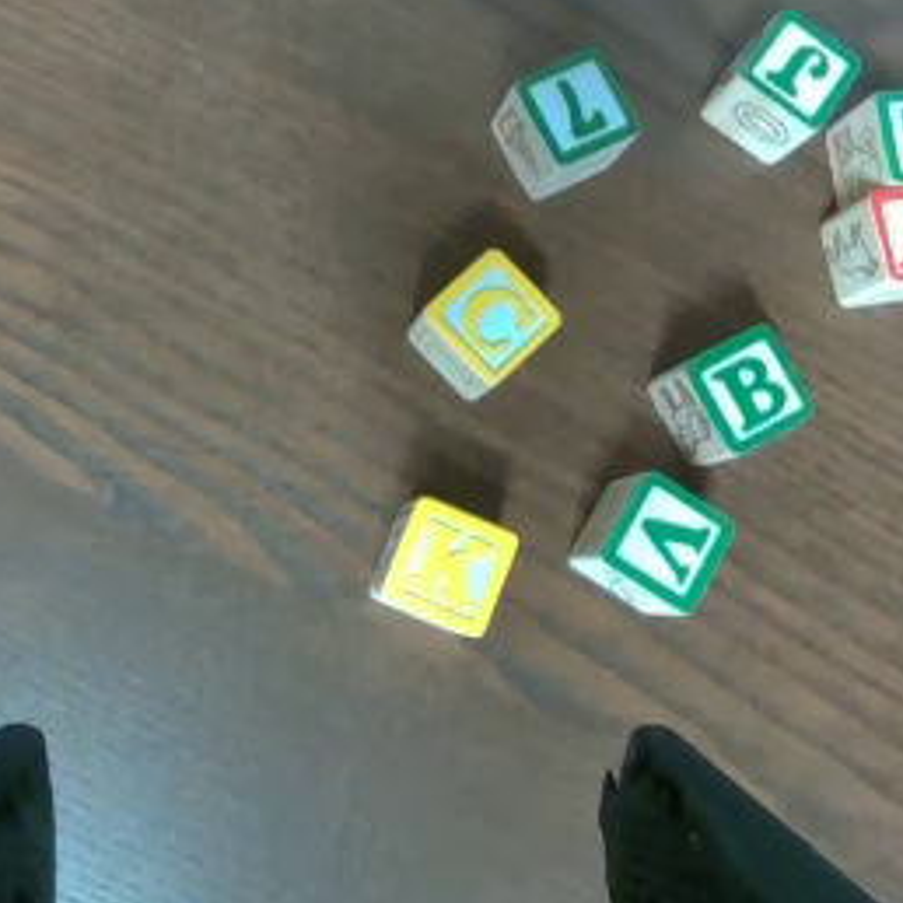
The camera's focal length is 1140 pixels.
Prompt: If the arm adds an item to the right end of the row formed by the yellow cube located at x=449, y=551 and the red-faced cube located at x=901, y=236, which one does it go next to, the red-faced cube located at x=901, y=236 or the yellow cube located at x=449, y=551?
Response: the red-faced cube

Prompt: If this photo were flipped top to bottom, would the red-faced cube located at x=901, y=236 appear to the left or right of the green-faced cube located at x=568, y=127?
Response: right

